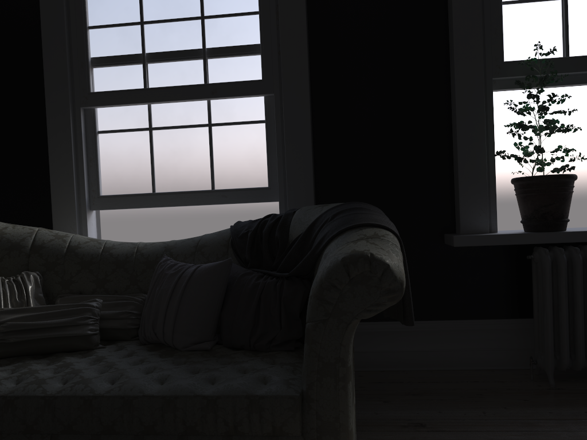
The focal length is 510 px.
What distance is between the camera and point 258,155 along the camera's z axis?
350 centimetres

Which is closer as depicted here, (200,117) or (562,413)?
(562,413)

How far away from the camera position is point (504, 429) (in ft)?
8.08

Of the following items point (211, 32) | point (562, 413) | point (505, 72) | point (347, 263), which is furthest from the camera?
point (211, 32)

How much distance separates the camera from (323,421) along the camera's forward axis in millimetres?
1849

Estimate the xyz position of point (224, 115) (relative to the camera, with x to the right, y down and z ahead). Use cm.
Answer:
(-47, -79, 352)

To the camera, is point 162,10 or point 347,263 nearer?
point 347,263

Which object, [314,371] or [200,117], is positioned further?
[200,117]

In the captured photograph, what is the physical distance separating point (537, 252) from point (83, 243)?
2.75 metres

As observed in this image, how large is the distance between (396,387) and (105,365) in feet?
5.70

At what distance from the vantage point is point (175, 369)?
2.15m

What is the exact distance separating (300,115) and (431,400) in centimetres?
193

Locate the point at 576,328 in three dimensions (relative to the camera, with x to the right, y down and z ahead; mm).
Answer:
(1671, 580, 2996)

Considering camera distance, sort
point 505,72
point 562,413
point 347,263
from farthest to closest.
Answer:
point 505,72, point 562,413, point 347,263

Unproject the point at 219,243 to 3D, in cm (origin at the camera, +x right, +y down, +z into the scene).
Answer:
(-42, 8, 292)

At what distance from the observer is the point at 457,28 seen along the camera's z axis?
3.23 meters

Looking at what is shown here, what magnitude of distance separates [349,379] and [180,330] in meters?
0.96

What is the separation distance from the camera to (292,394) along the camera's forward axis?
1889 millimetres

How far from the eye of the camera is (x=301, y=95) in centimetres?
335

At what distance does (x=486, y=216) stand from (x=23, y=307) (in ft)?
8.95

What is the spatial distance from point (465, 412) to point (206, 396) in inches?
58.9

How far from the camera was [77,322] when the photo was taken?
254 cm

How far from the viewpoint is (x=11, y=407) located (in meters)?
2.00
